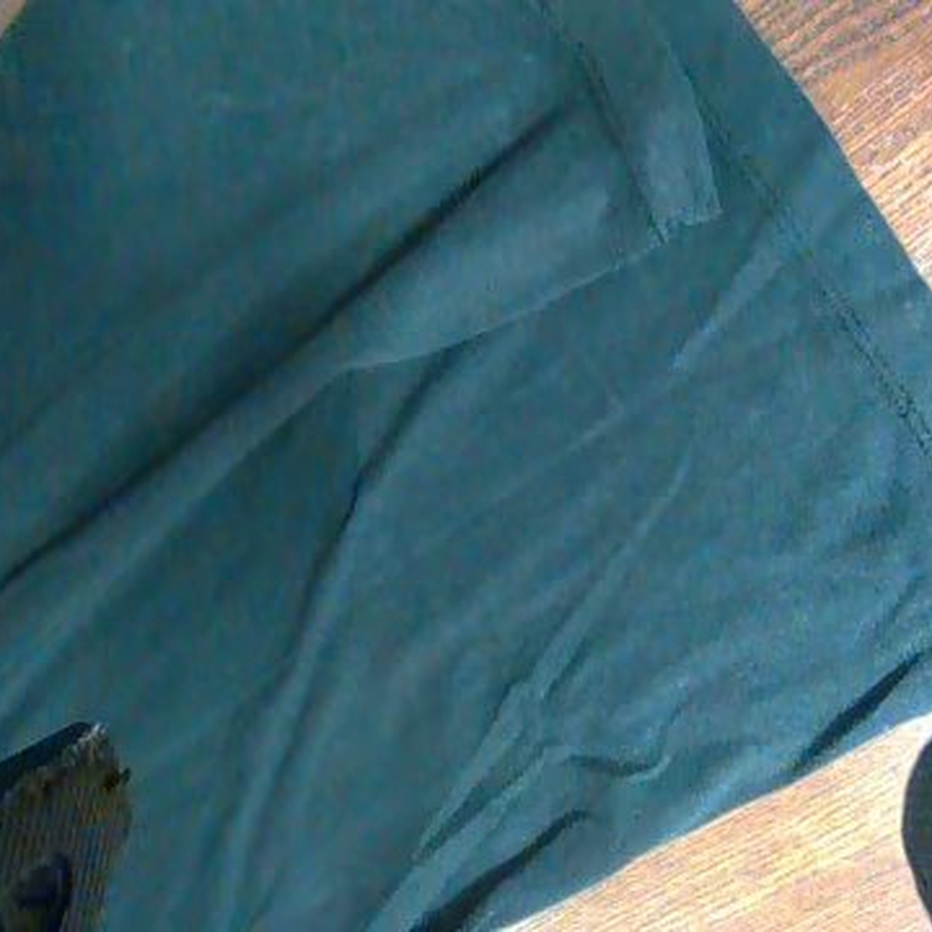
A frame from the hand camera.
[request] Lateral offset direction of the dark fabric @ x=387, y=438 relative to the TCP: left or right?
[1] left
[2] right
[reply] [1]
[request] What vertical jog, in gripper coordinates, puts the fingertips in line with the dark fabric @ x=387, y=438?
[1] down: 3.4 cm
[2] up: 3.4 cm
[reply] [1]
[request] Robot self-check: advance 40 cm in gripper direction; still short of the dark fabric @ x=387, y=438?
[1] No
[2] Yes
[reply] [1]
